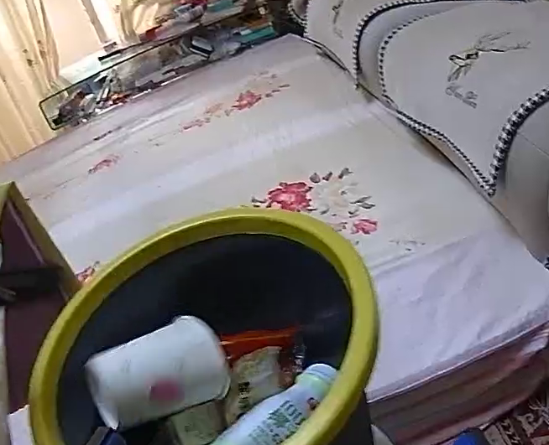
Prompt: Please determine whether the red snack wrapper at 262,343 is closer to the camera than the white paper cup at 158,381.
Response: no

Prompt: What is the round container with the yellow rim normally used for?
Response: Holding trash

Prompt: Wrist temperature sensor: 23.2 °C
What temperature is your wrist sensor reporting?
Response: My wrist sensor is reporting 23.2 °C.

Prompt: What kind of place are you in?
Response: I'm in a furnished room in what looks like a home.

Prompt: Which is nearest the camera out of the point at 29,153 and the point at 162,313?
Response: point at 162,313

Prompt: depth of the point at 269,56
Give it in mm.
Response: 2211

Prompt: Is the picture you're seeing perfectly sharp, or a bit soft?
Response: A bit soft

Prompt: Checking: how far is the floral mattress at 292,158 from my camera right now (mm)?
Response: 1418

